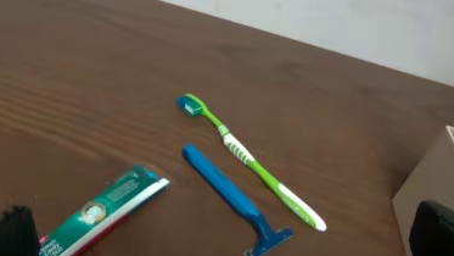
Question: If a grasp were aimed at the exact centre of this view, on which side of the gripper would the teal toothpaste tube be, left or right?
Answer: left

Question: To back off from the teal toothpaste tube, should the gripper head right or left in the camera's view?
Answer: right

